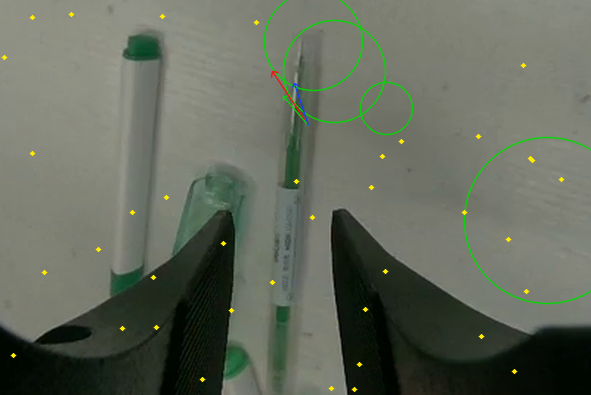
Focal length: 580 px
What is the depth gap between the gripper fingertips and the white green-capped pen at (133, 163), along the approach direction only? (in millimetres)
around 50 millimetres
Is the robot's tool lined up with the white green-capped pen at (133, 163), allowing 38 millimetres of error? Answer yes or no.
no
